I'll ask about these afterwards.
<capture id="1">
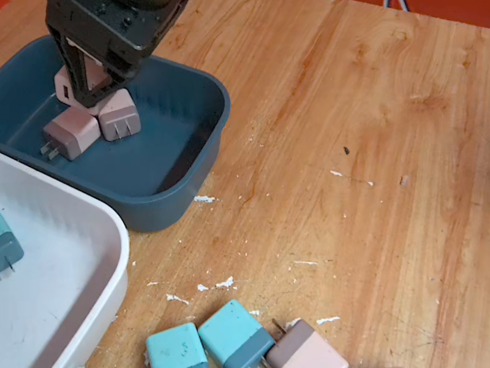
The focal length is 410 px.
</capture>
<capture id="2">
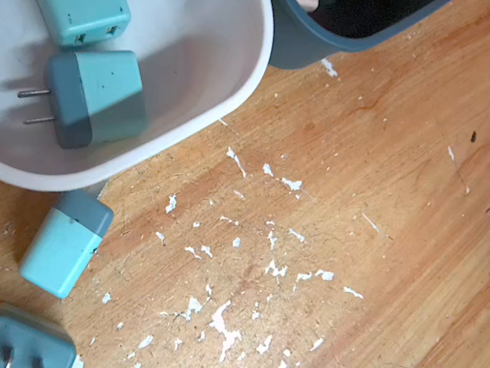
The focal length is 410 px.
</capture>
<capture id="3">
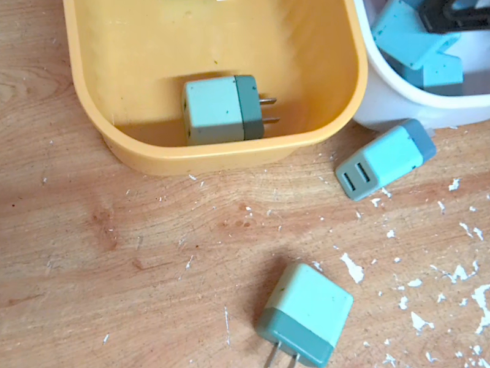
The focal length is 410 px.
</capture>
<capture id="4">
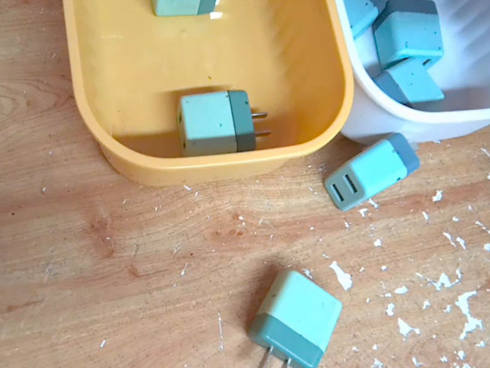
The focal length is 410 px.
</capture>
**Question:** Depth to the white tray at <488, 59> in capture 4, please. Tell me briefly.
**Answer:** Close to 36.8 centimeters.

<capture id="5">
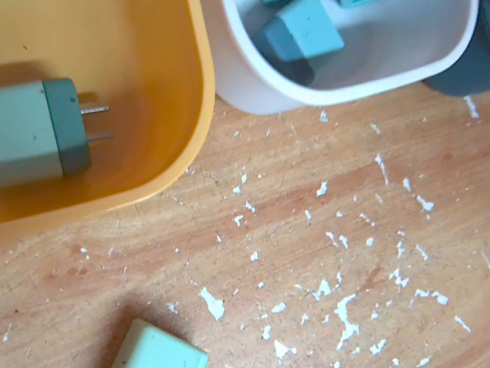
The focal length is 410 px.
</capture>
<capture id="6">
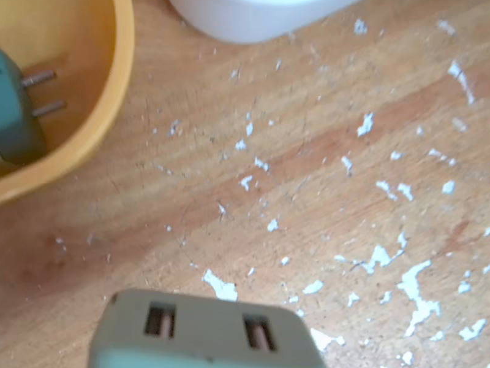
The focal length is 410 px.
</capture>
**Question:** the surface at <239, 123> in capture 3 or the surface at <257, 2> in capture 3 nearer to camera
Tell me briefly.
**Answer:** The surface at <239, 123> in capture 3 is in front.

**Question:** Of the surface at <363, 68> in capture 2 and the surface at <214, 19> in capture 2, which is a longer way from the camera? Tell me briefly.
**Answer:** The farther one is the surface at <363, 68> in capture 2.

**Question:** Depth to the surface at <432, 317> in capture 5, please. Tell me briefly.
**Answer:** Somewhere near 31.4 centimeters.

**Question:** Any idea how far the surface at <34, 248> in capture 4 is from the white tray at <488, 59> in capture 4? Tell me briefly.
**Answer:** About 36.6 centimeters, straight-line.

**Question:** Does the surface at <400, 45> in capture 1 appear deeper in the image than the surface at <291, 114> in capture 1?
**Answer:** yes

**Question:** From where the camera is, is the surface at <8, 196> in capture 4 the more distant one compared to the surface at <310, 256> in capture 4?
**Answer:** no

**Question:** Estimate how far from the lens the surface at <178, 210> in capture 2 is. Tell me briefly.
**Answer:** That's 24.9 centimeters.

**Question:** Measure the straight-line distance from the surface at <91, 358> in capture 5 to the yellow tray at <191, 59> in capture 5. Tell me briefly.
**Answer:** I get 14.6 centimeters.

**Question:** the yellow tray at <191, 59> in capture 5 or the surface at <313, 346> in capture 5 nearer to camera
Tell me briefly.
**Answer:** The yellow tray at <191, 59> in capture 5 is in front.

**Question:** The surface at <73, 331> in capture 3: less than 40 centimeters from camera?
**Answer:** yes

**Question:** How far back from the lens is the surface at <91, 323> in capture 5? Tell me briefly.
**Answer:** Looks like 20.1 centimeters.

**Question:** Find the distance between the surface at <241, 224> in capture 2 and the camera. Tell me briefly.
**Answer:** Looks like 27.0 centimeters.

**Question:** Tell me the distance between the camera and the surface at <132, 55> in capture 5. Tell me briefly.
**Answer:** Close to 22.4 centimeters.

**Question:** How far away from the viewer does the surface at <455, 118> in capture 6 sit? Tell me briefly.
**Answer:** 22.5 centimeters, roughly.

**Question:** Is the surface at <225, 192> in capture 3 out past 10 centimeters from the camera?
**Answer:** yes

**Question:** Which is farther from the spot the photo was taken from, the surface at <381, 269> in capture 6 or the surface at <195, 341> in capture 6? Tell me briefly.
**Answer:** The surface at <381, 269> in capture 6 is the farther one.

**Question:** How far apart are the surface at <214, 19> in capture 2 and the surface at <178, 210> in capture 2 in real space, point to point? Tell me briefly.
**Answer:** Just about 10.4 centimeters.

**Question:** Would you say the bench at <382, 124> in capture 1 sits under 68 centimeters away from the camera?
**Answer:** yes

